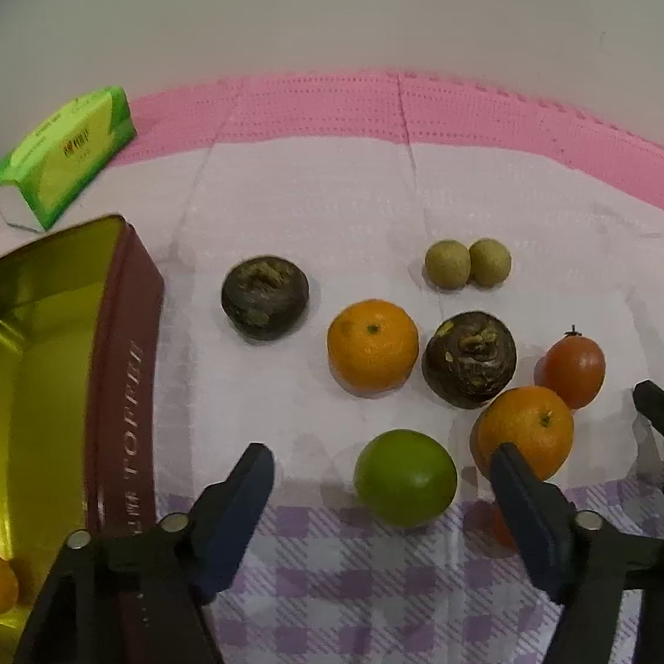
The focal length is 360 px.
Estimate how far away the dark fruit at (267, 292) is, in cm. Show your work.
Actual span ≈ 3.9 cm
Edge pixels: (232, 321), (299, 268)
Span in the image = √((299 − 232)² + (321 − 268)²) = 85 px
Depth = focal length × actual span ÷ span in the image = 360 × 3.9 ÷ 85 = 16.5 cm
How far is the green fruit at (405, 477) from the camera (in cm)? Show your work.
Actual span ≈ 3.3 cm
Edge pixels: (373, 512), (438, 442)
Span in the image = √((438 − 373)² + (512 − 442)²) = 96 px
Depth = focal length × actual span ÷ span in the image = 360 × 3.3 ÷ 96 = 12.4 cm
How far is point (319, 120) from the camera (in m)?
0.252
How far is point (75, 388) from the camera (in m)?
0.141
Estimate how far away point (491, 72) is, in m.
0.296
